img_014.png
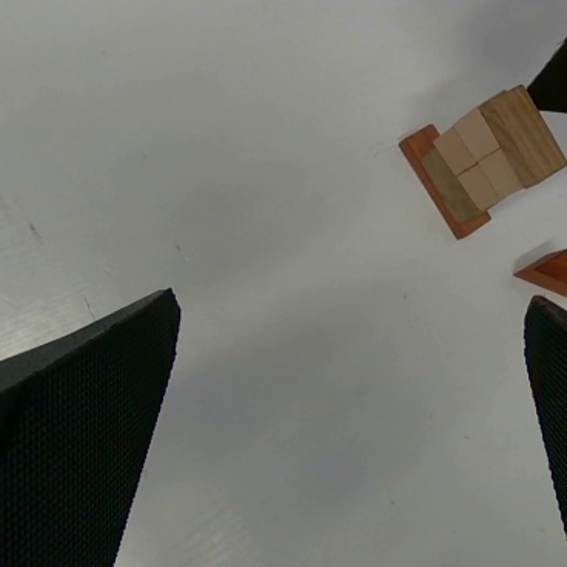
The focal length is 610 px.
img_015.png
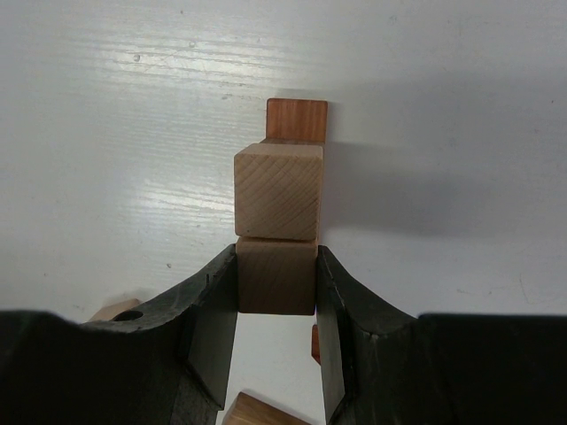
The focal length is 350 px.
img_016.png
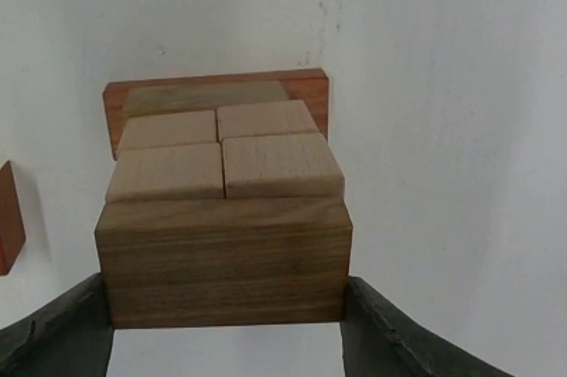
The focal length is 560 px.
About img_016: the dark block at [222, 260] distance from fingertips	0.020 meters
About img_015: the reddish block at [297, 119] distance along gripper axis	0.062 meters
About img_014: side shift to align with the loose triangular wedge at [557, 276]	Right 0.150 meters
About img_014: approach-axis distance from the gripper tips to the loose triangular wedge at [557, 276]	0.195 meters
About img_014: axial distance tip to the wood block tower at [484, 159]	0.212 meters
